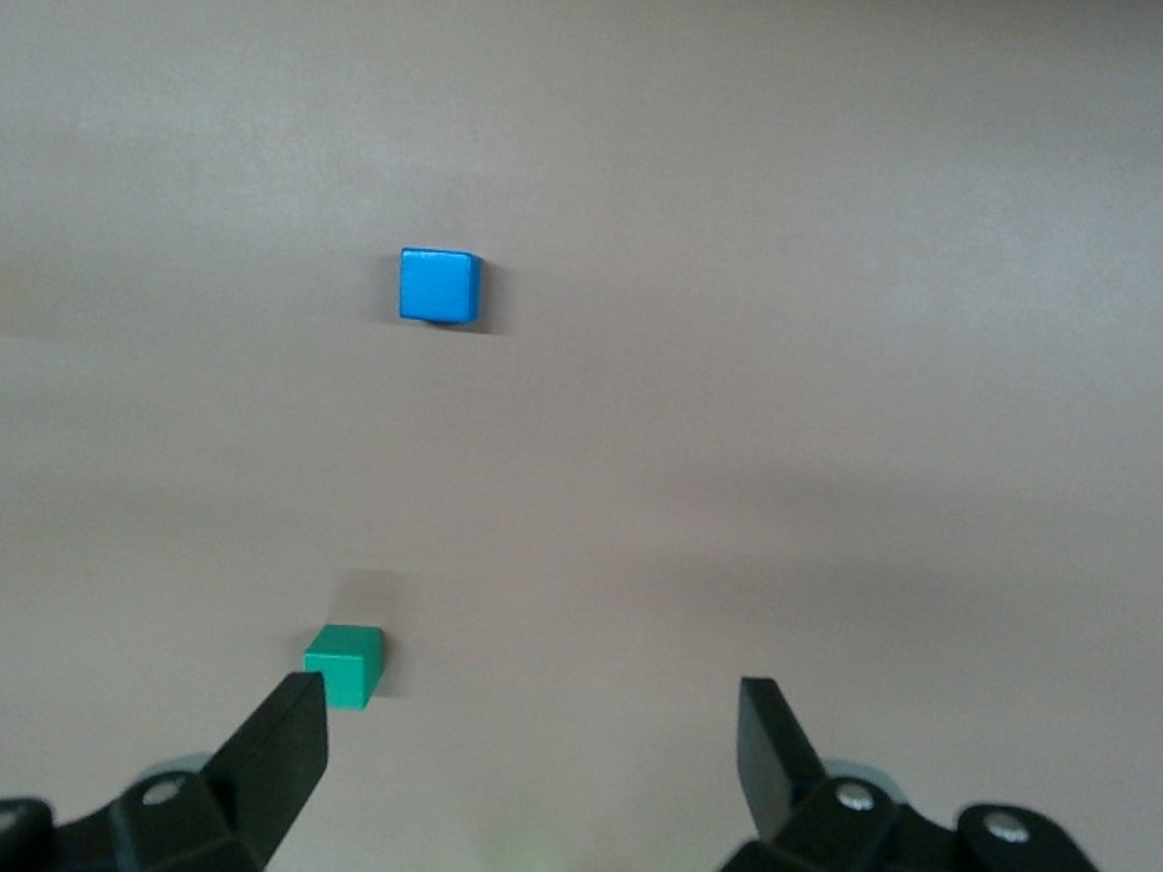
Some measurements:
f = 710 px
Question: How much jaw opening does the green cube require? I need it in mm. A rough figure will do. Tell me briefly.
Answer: In reality, the green cube is 63 mm wide.

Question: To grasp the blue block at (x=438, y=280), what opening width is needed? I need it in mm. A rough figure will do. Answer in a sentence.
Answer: The estimated width of the blue block at (x=438, y=280) is 55 mm.

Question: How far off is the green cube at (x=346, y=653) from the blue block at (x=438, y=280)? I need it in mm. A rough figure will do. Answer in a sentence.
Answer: As the crow flies, the blue block at (x=438, y=280) to the green cube at (x=346, y=653) is 305 mm.

